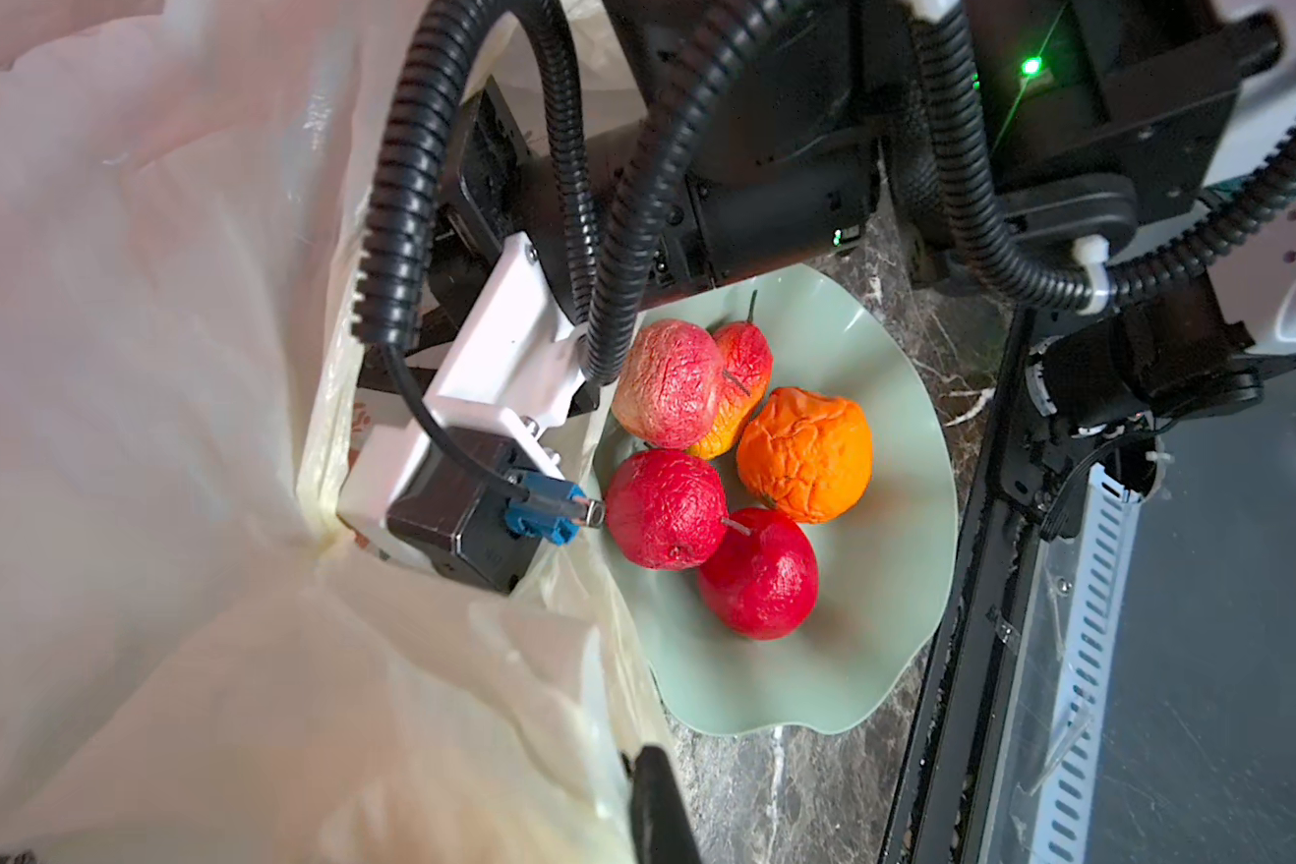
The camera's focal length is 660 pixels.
Does the smooth red fruit at <764, 570> stretch wider than 3 cm?
A. Yes
B. No
Answer: A. Yes
